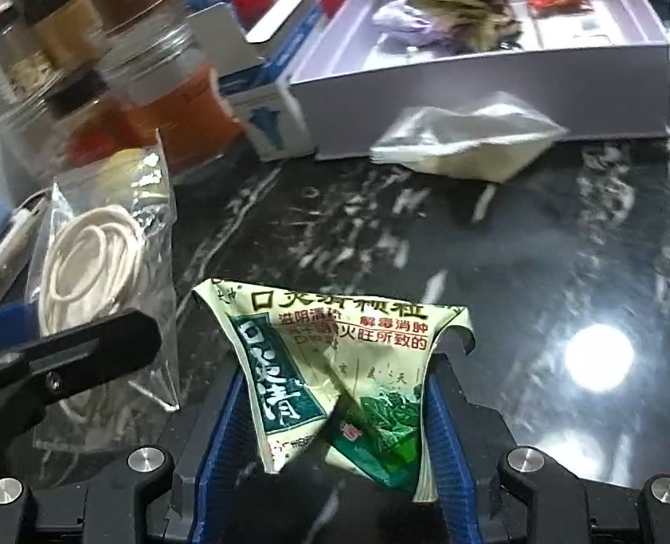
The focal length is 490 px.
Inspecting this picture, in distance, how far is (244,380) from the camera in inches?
4.13

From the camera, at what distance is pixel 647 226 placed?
0.196m

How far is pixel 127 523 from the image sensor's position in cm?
6.1

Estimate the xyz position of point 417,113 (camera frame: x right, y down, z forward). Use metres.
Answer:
(0.040, -0.077, 0.228)

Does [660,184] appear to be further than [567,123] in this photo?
No

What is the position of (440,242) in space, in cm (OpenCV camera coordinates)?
(5.2, -1.4, 23.5)

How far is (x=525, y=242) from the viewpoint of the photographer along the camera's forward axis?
0.710ft

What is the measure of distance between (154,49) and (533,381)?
0.946ft

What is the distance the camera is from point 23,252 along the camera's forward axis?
0.361 meters

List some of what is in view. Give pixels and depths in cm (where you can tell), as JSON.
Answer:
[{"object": "lilac cloth pouch", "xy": [407, 21], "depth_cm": 35.4}, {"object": "open lilac cardboard box", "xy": [475, 91]}, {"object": "crumpled translucent white plastic bag", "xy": [467, 146], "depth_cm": 21.1}]

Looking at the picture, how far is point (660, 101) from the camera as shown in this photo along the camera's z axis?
0.210 m

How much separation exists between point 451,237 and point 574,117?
0.327 feet

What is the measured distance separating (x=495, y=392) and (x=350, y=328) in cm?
9.4

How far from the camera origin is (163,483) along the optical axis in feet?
0.241

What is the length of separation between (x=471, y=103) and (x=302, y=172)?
0.126 metres

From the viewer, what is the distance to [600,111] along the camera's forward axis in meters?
0.227

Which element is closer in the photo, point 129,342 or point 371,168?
point 129,342

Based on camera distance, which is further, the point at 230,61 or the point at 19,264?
the point at 19,264
